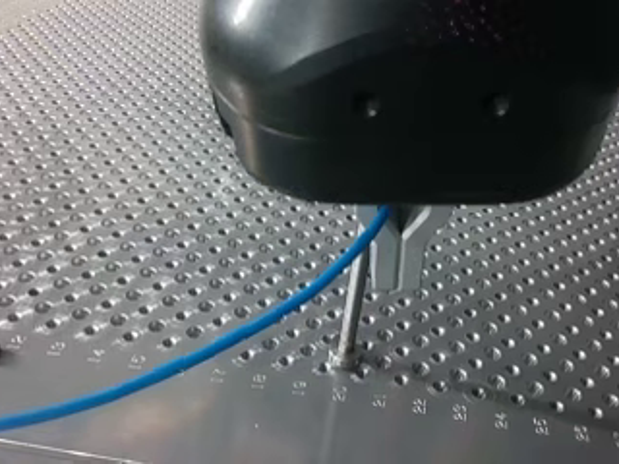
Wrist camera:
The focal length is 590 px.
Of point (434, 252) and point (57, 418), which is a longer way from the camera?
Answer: Point (434, 252) is farther.
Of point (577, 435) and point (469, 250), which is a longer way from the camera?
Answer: Point (469, 250) is farther.
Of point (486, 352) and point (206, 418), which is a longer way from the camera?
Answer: Point (486, 352) is farther.
